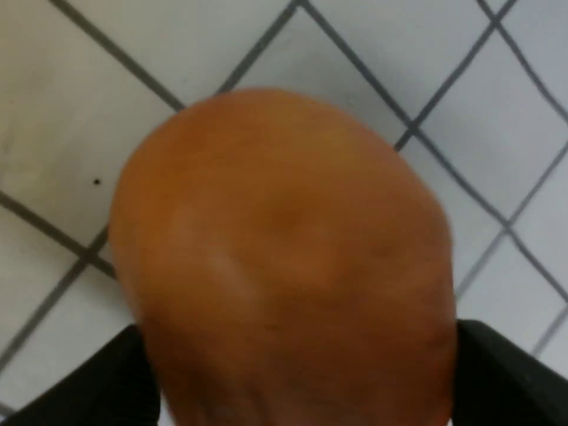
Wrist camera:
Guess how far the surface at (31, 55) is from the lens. 11.0 cm.
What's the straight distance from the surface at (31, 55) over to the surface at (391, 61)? 8.6 cm.
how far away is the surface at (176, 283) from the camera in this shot 9.1 cm.
